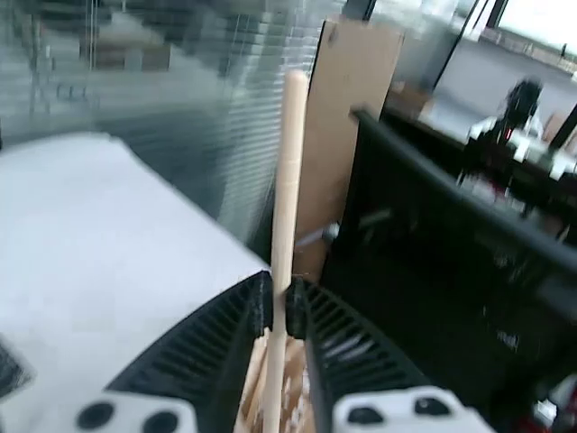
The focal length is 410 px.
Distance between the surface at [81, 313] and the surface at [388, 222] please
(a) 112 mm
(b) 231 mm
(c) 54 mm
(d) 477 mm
d
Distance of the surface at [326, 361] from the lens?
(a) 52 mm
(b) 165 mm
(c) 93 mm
c
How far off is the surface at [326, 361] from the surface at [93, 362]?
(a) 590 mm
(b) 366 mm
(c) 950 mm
b
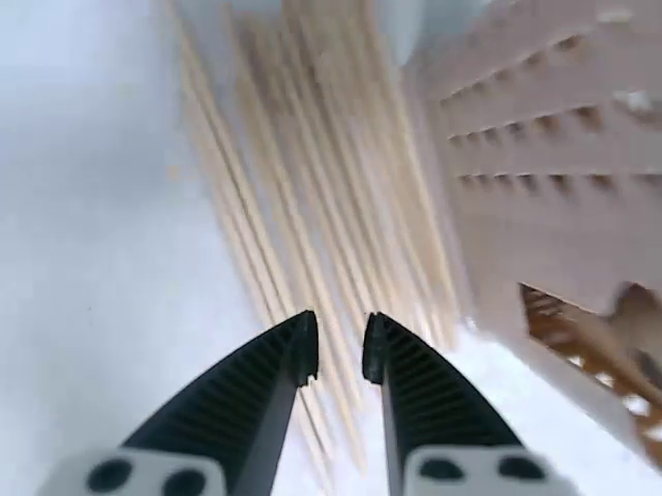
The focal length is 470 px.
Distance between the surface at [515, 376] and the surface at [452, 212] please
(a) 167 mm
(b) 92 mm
b
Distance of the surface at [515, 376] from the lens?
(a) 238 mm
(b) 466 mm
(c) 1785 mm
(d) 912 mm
a
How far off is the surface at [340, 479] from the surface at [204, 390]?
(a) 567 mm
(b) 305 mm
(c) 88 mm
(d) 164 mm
d
